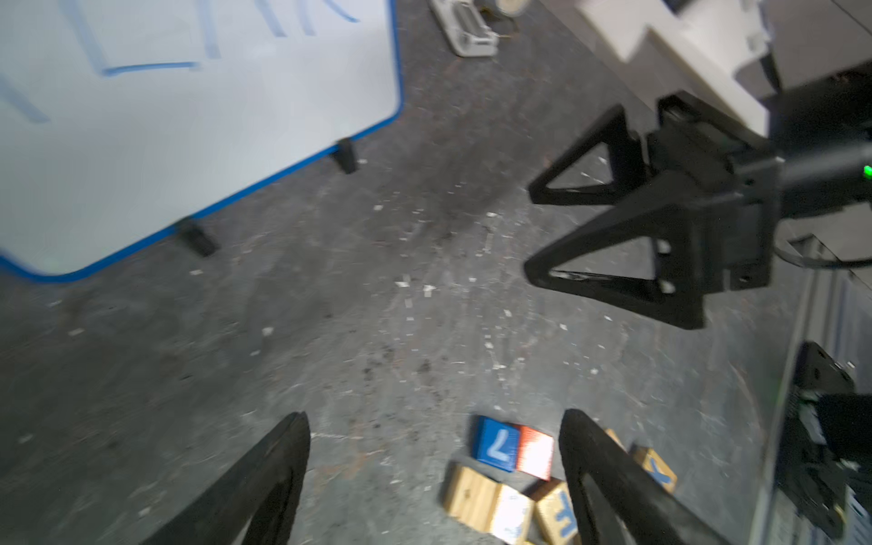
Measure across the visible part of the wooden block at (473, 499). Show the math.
Actual size ≈ 3.4 cm
Opposite edges: (447, 490), (493, 506)
Size in the image = sqrt((493 - 447)^2 + (506 - 490)^2) = 49 px
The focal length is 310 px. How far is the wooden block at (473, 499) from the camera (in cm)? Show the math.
Depth = focal length * actual size / size in the image = 310 * 3.4 / 49 = 21.5 cm
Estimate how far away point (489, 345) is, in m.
0.276
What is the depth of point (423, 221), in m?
0.304
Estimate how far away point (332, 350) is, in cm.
23.8
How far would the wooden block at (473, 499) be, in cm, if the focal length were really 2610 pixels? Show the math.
Depth = focal length * actual size / size in the image = 2610 * 3.4 / 49 = 181.1 cm
